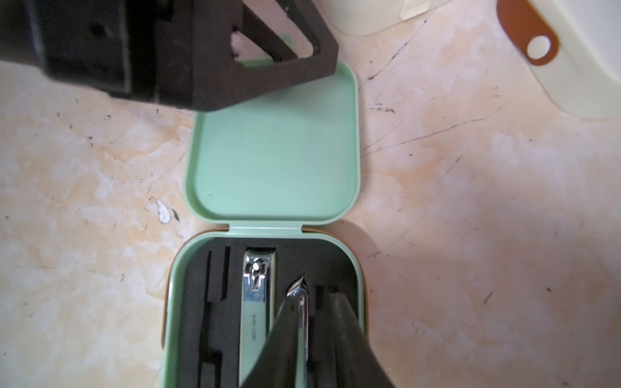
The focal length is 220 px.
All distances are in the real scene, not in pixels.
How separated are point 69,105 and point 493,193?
12.23 inches

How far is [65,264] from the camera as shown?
149mm

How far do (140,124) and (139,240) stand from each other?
79mm

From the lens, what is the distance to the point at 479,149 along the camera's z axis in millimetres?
139

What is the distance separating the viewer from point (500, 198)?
0.13m

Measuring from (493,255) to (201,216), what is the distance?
17.7cm

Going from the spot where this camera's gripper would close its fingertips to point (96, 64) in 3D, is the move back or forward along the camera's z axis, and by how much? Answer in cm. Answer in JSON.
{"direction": "back", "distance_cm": 4.6}

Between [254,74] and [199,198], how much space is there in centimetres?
8.9

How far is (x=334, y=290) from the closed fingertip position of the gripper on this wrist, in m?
0.03

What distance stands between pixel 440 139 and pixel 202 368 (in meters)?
0.19

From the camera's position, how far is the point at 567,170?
0.436 feet

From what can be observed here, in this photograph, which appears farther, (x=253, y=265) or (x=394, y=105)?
(x=394, y=105)

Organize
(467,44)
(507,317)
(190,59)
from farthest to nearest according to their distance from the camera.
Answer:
(467,44) → (507,317) → (190,59)

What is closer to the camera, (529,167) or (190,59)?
(190,59)

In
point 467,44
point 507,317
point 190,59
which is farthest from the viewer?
point 467,44

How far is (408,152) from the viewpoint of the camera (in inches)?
5.62

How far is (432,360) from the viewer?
12.3 centimetres

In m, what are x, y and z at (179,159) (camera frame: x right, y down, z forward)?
(-0.093, -0.021, 0.154)

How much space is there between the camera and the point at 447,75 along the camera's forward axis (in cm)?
14.9

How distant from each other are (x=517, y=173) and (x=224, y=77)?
171mm

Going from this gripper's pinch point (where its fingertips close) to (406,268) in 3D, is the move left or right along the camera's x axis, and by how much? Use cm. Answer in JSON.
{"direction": "right", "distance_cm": 5.8}

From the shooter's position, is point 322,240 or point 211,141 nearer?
point 322,240

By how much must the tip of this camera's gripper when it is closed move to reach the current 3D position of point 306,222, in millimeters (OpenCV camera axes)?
(-3, -34, 32)

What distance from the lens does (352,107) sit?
14.3 centimetres

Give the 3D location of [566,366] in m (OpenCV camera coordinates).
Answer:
(0.138, 0.089, 0.117)

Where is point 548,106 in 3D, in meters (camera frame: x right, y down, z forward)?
(0.152, -0.051, 0.139)

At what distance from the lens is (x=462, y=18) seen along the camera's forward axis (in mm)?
155
